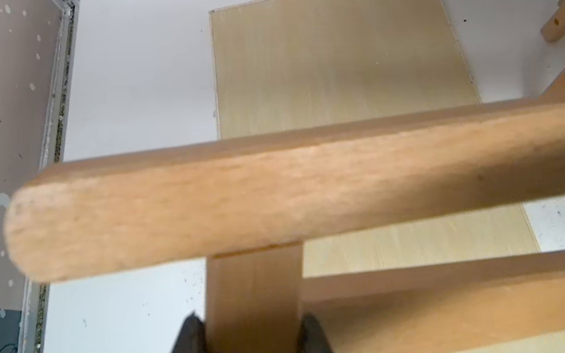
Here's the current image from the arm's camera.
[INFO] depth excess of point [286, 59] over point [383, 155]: 44 cm
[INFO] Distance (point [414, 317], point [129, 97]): 50 cm
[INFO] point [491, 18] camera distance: 51 cm
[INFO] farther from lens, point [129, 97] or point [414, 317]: point [129, 97]
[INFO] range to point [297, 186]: 8 cm
